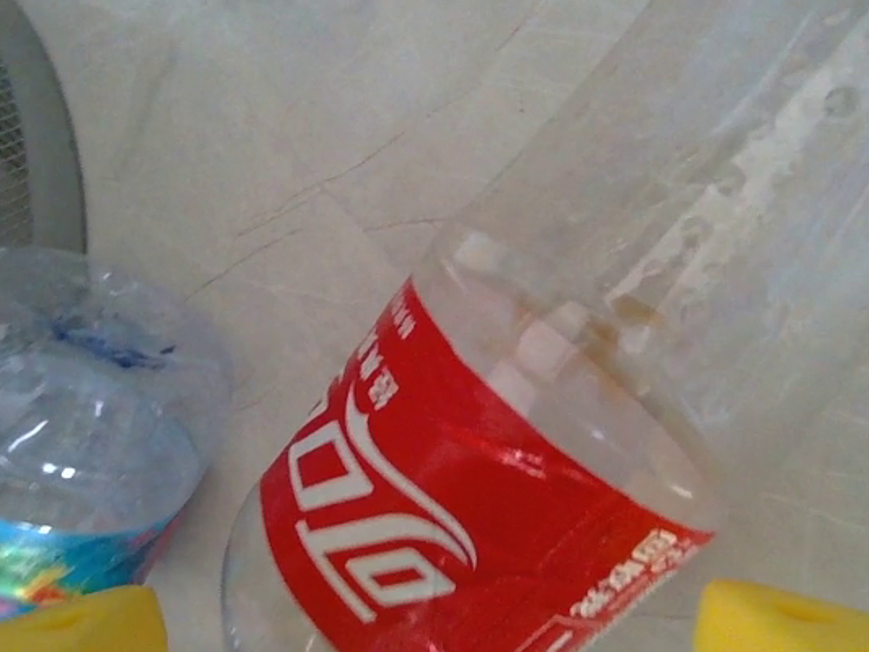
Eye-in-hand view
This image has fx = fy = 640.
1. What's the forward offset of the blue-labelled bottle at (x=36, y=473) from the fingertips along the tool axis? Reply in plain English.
0.04 m.
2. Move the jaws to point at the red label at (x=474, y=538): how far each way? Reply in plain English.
Move the gripper 0.01 m right and 0.02 m up.
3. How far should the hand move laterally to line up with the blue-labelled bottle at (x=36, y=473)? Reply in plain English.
0.08 m left, more or less.
